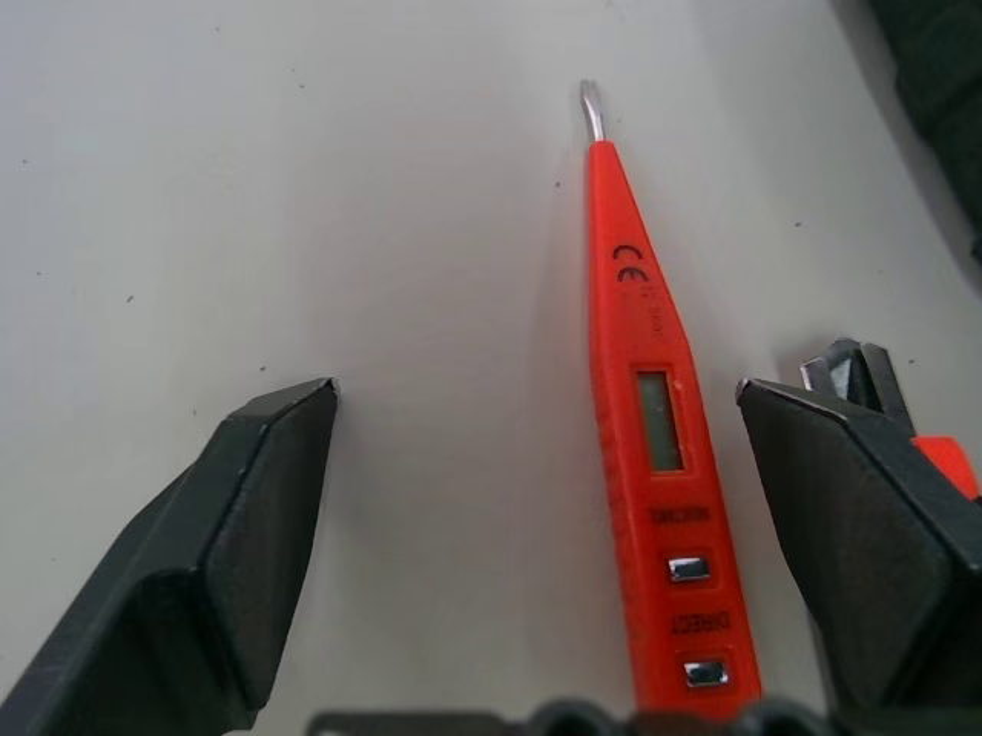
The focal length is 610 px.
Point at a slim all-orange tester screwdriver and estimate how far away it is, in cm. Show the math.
Position in the image: (652, 431)
Edges: (595, 410), (698, 391)
Span in the image = sqrt((698 - 595)^2 + (410 - 391)^2) = 105 px
Real span: about 1.7 cm
Distance = focal length * real span / span in the image = 610 * 1.7 / 105 = 9.9 cm
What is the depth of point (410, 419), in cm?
10.5
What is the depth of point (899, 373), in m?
0.113
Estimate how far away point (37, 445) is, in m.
0.097
